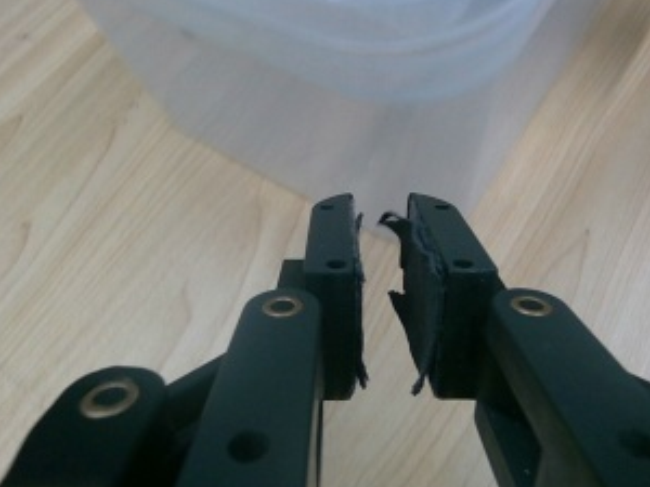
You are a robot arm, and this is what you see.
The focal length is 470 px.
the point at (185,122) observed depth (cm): 22.7
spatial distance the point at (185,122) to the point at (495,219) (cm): 14.9
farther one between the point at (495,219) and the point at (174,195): point at (174,195)
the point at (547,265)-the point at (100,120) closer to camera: point at (547,265)
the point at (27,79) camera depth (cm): 28.9
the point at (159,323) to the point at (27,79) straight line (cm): 19.3
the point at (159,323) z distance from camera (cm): 20.0
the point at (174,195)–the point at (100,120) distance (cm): 7.4
